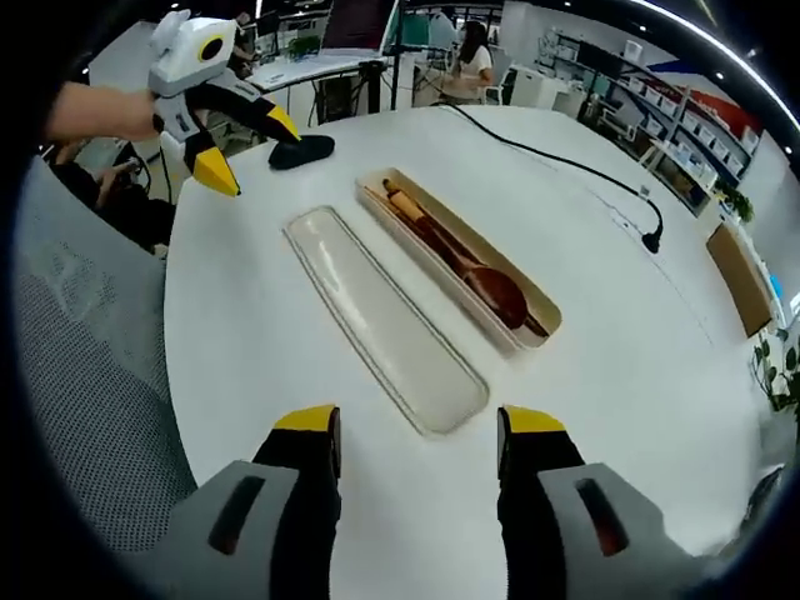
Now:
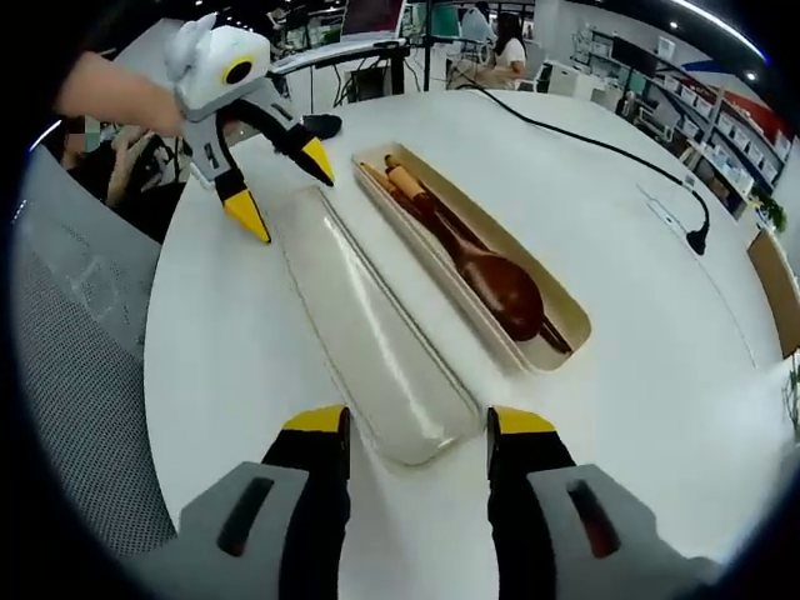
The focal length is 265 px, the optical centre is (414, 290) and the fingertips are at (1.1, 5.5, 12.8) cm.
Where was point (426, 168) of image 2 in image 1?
[423, 193]
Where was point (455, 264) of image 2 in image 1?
[455, 273]
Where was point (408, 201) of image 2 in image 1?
[411, 223]
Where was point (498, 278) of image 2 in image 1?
[490, 284]
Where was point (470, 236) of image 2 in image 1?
[465, 252]
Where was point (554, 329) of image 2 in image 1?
[534, 319]
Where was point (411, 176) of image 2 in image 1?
[412, 201]
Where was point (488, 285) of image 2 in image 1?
[484, 290]
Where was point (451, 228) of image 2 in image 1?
[449, 244]
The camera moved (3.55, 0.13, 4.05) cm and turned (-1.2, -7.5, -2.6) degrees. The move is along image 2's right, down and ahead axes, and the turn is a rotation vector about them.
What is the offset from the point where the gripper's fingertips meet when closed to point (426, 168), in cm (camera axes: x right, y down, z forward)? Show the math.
Same point in image 1: (423, 193)
Lens distortion: small
Without the rotation = (423, 193) rotated by (1.2, 7.5, 2.6) degrees = (463, 187)
Disparity in x = 463 − 426 = 37 px
Pixels from centre = 463 − 414 = 49 px
Depth = (focal length × move right − pixels from centre × move ahead) ÷ disparity = (265 × 3.55 − 49 × 4.05) ÷ 37 = (940.75 − 198.45) ÷ 37 = 742.3 ÷ 37 = 20.1 cm
Right of the camera ≈ 1.0 cm
Down from the camera ≈ -10.1 cm
Offset = (right, down, depth) − fingertips = (1.0, -10.1, 20.1) − (1.1, 5.5, 12.8) = (-0.1, -15.6, 7.3) cm
Is that point where the fingertips would close? no
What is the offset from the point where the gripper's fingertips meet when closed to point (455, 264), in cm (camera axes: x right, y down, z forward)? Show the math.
Same point in image 1: (455, 273)
Lens distortion: small
Without the rotation = (455, 273) rotated by (1.2, 7.5, 2.6) degrees = (492, 270)
Disparity in x = 492 − 455 = 37 px
Pixels from centre = 492 − 414 = 78 px
Depth = (focal length × move right − pixels from centre × move ahead) ÷ disparity = (265 × 3.55 − 78 × 4.05) ÷ 37 = (940.75 − 315.9) ÷ 37 = 624.85 ÷ 37 = 16.9 cm
Right of the camera = (x − centre x) × depth ÷ focal length = (455 − 414) × 16.9 ÷ 265 = 2.6 cm
Down from the camera = (y − centre y) × depth ÷ focal length = (264 − 290) × 16.9 ÷ 265 = -1.7 cm
Offset = (right, down, depth) − fingertips = (2.6, -1.7, 16.9) − (1.1, 5.5, 12.8) = (1.5, -7.2, 4.1) cm
Is that point where the fingertips would close? no
